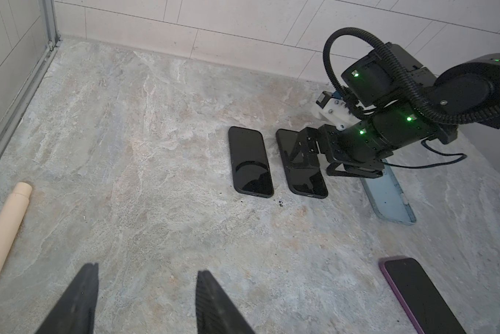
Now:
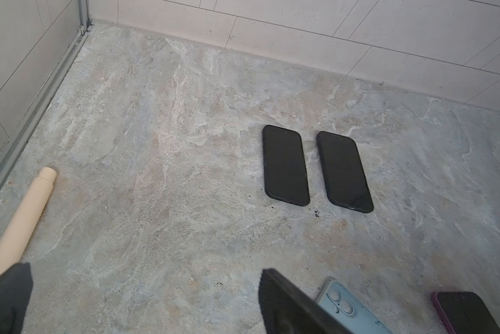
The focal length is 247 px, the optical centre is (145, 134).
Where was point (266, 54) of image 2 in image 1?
[227, 61]
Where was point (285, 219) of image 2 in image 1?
[253, 211]
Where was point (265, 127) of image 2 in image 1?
[230, 128]
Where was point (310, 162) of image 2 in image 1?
[272, 157]
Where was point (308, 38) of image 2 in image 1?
[262, 46]
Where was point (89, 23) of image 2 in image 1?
[58, 39]
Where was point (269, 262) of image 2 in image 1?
[242, 252]
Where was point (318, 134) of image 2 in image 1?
[277, 131]
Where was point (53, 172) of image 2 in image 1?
[28, 187]
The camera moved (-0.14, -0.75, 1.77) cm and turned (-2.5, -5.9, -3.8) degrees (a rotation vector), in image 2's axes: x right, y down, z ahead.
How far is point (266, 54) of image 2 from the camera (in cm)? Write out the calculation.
In image 1: (227, 61)
Lens distortion: small
With the camera's turn undone = (227, 61) rotated by (2.5, 5.9, 3.8) degrees = (263, 53)
Shift in x = 263 - 266 = -3 px, too small to triangulate
Depth ≈ 66.1 cm
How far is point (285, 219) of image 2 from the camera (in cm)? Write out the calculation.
In image 1: (253, 211)
Lens distortion: small, but non-square pixels can throw off triangulation
Depth ≈ 40.7 cm
